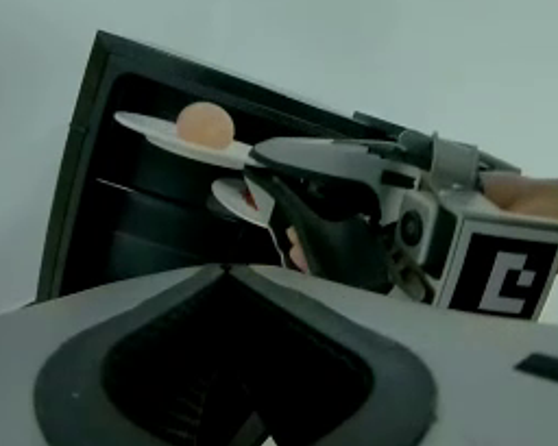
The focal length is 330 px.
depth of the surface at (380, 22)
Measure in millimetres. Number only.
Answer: 850
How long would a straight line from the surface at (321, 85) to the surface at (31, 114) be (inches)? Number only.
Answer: 31.8
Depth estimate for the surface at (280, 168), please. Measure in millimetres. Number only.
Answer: 217
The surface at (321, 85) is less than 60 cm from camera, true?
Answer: no
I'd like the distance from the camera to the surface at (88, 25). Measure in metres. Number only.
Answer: 0.589
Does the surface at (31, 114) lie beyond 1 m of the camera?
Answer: no
